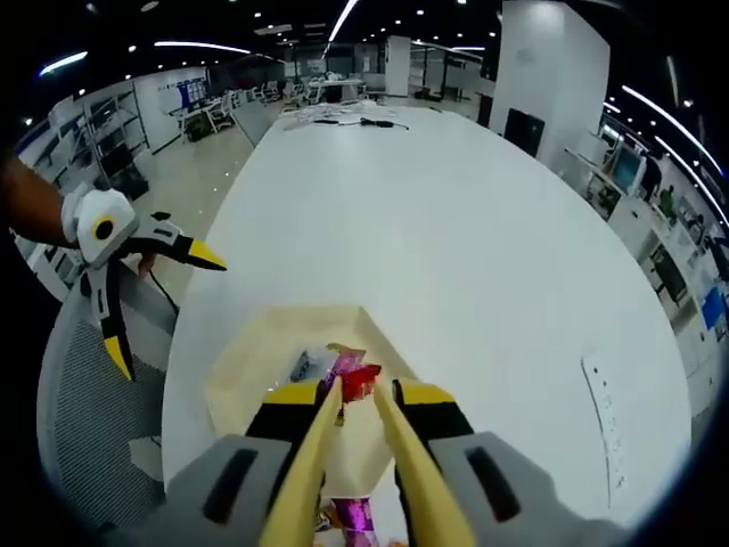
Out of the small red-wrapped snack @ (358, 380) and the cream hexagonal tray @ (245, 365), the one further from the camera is the cream hexagonal tray.
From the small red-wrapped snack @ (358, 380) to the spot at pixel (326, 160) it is 61 centimetres.
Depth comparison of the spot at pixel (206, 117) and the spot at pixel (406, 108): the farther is the spot at pixel (206, 117).
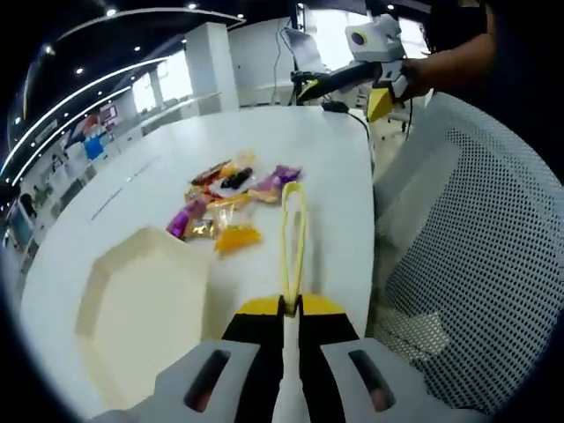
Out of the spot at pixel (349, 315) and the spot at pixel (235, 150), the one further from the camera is the spot at pixel (235, 150).
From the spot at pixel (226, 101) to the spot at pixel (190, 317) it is 449 centimetres.
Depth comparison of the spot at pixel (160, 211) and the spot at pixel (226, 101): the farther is the spot at pixel (226, 101).
